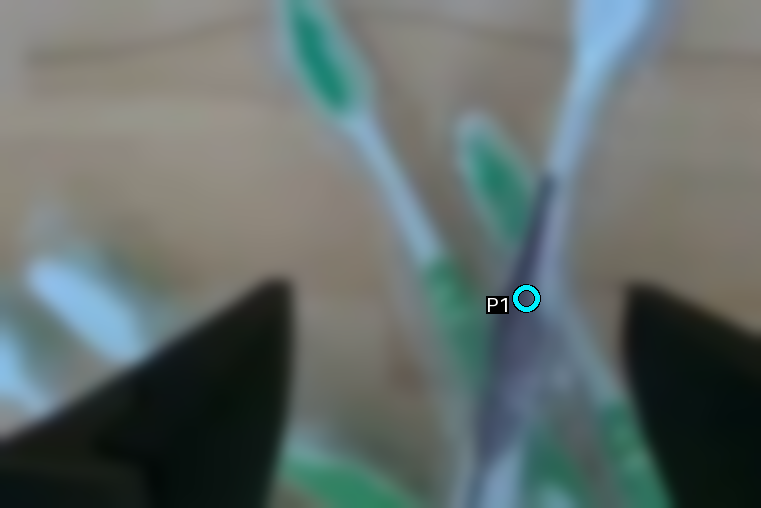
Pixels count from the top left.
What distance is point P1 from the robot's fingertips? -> Around 0.054 m
